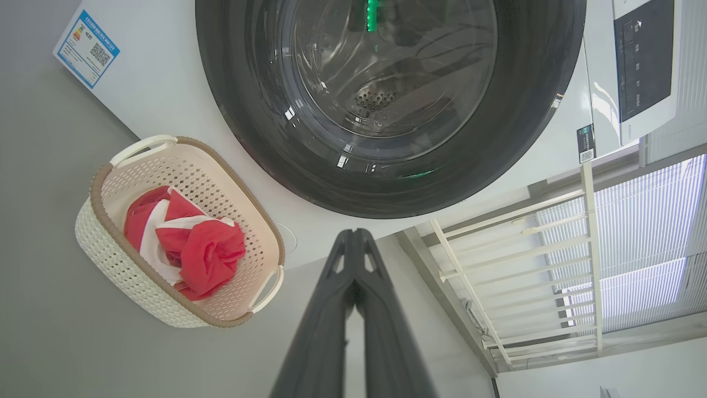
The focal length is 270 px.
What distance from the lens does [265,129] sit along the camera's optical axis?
0.429 m

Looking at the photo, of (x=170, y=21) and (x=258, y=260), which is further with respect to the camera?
(x=258, y=260)

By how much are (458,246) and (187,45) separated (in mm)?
1866

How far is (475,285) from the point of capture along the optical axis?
6.562 feet

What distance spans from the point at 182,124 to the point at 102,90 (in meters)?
0.142

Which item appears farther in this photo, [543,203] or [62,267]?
[543,203]

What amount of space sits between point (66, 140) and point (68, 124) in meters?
0.028

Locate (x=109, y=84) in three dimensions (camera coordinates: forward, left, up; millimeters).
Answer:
(432, 405, 181)

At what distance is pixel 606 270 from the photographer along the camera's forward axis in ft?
5.524

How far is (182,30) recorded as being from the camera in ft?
1.235

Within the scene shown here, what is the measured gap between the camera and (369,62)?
42.7cm

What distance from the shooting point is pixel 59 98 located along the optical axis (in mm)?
396

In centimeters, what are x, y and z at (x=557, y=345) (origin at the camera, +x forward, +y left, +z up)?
(208.5, -162.2, -120.4)

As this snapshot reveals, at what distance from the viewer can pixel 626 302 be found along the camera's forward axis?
179.7cm

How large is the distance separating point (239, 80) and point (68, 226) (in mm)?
307

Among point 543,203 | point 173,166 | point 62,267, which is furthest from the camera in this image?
point 543,203

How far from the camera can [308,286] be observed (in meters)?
0.744

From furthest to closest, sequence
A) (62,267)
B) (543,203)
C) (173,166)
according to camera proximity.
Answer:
(543,203)
(173,166)
(62,267)

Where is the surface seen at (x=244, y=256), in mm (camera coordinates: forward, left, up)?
(535, 213, -124)

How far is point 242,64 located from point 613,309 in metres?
2.705

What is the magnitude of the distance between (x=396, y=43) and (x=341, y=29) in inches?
3.40

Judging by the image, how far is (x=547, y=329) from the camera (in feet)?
6.763

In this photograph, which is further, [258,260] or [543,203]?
[543,203]
